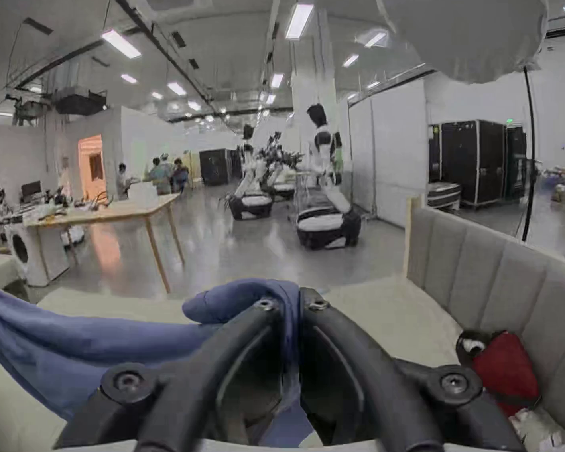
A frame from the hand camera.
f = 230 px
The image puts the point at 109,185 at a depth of 5.54 m.
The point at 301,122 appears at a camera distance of 5.21 m.
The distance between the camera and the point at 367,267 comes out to 1.93 m.
